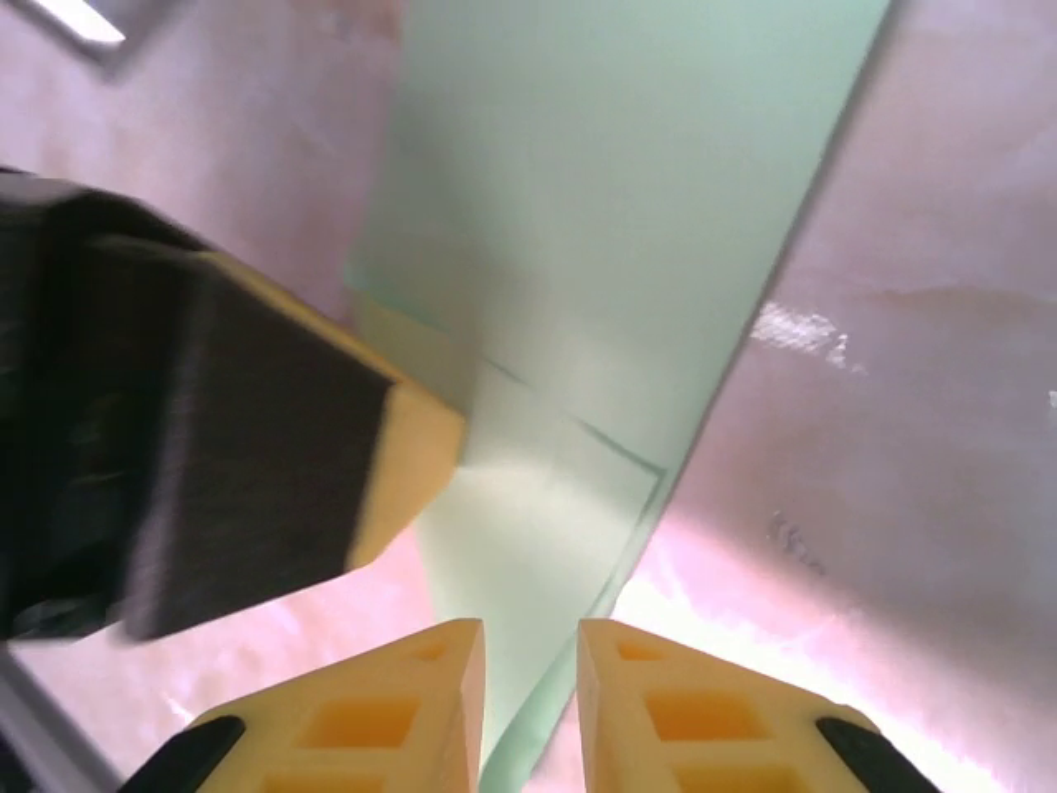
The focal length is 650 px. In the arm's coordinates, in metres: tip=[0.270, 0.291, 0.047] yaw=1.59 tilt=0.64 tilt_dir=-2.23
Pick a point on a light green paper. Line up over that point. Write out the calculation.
Light green paper: at (628, 199)
Where the gripper would land: (635, 569)
Error right in the image ~ -0.001 m
Error up in the image ~ 0.072 m
Image right, in the arm's axes = (cos(yaw), sin(yaw)) = (cos(1.59), sin(1.59)) = (-0.019, 1.000)
Image up, in the arm's axes = (-sin(yaw), cos(yaw)) = (-1.000, -0.019)
Move = error right * image right + error up * image up = -0.001 * (-0.019, 1.000) + 0.072 * (-1.000, -0.019) = (-0.072, -0.002) m
New position = tip + move = (0.270, 0.291) + (-0.072, -0.002) = (0.198, 0.289) m
Length of the move = sqrt((-0.072)**2 + (-0.002)**2) = 0.072 m
Lined up before the move (within 0.02 m)? 0.072 >= 0.02, so no
